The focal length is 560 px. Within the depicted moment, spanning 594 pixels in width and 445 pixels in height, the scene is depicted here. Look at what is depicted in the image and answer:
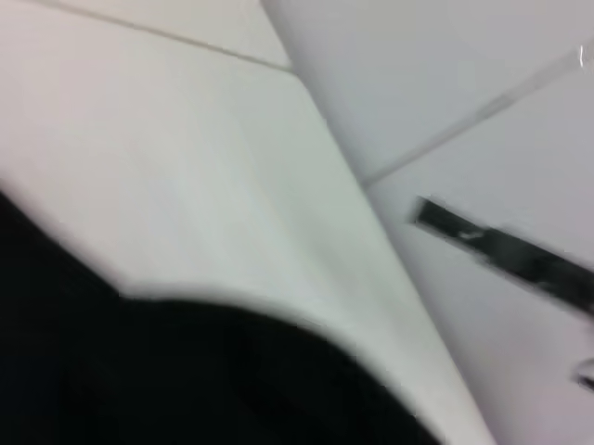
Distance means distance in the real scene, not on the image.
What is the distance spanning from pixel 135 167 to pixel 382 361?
0.950 feet

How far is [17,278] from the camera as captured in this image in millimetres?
234

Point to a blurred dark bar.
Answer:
(501, 255)

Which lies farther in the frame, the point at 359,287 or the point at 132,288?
the point at 359,287

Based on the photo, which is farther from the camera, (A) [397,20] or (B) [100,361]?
(A) [397,20]

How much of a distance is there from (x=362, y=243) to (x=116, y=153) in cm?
33.1

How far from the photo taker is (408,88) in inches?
26.32

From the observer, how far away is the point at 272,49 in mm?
654

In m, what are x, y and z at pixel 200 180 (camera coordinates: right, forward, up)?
(-0.064, 0.404, 0.032)

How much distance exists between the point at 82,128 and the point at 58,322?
0.428ft

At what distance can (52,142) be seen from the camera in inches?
11.85

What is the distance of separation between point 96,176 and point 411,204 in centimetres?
44.6

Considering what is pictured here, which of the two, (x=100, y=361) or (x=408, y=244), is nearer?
(x=100, y=361)

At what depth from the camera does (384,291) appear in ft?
1.950

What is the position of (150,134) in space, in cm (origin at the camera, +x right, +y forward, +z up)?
(-9.3, 37.8, 6.0)

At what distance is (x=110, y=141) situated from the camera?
1.117 ft

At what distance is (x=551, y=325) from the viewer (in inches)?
24.91

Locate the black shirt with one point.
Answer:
(204, 380)

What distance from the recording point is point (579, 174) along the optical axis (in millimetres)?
609
